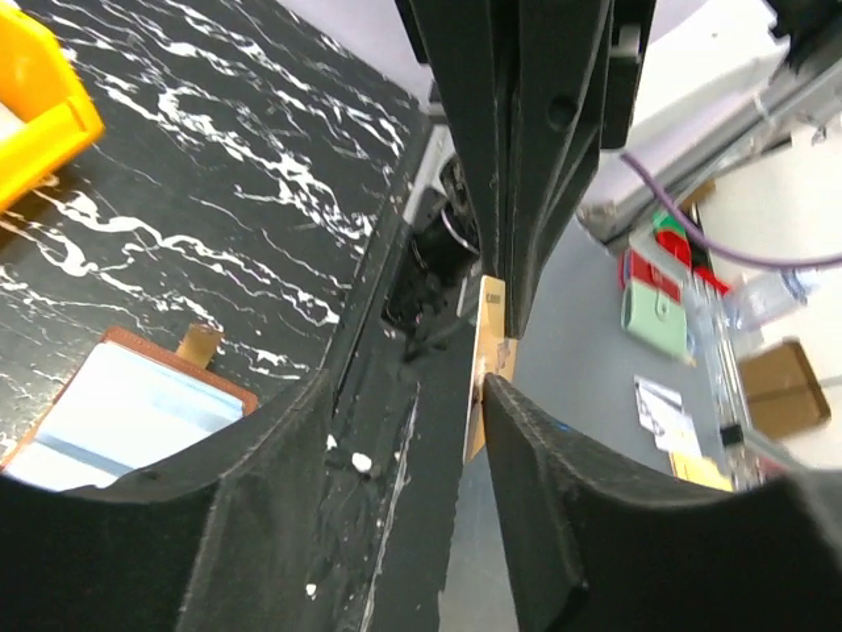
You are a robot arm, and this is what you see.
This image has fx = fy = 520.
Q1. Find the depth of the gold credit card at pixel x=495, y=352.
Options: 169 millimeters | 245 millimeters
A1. 169 millimeters

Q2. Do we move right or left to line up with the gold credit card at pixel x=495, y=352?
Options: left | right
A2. right

